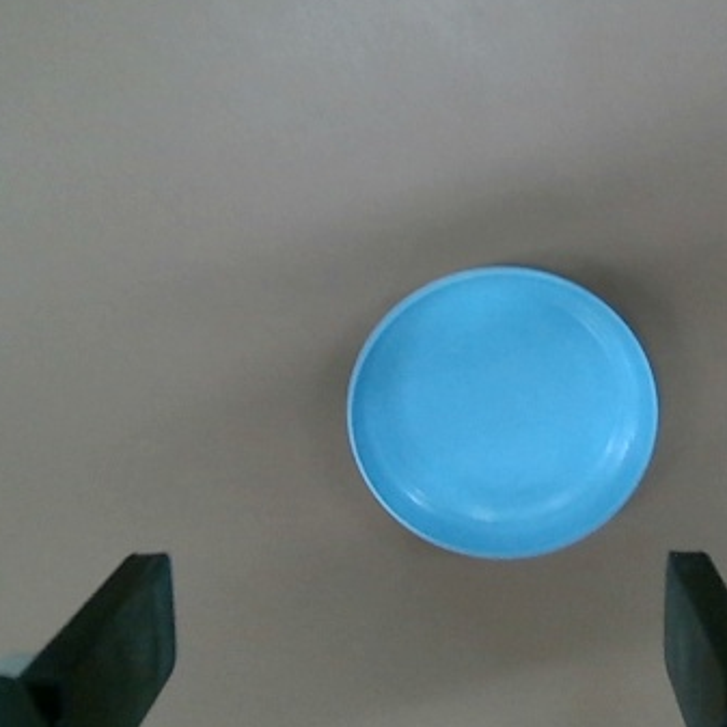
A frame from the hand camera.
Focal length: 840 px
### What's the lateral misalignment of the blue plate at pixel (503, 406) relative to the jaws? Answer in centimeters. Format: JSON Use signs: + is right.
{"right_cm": 2.9}

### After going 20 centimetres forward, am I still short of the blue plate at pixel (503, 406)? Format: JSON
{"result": true}

